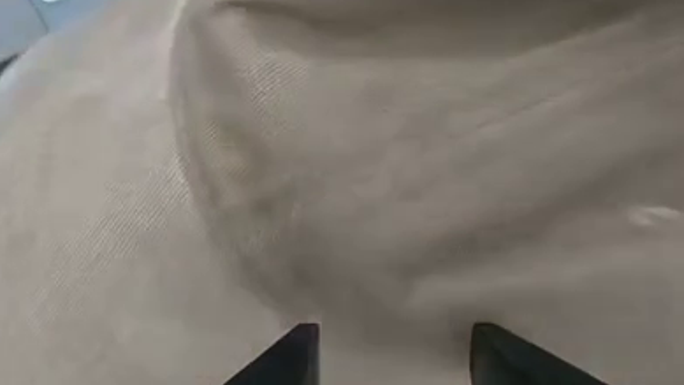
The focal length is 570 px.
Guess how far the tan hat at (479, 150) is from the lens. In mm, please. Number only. 123
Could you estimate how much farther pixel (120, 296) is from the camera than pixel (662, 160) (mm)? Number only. 22
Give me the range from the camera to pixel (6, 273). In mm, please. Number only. 153
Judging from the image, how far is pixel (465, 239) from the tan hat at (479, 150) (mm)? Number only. 20
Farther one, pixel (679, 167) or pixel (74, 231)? pixel (74, 231)
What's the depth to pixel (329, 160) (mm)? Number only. 128
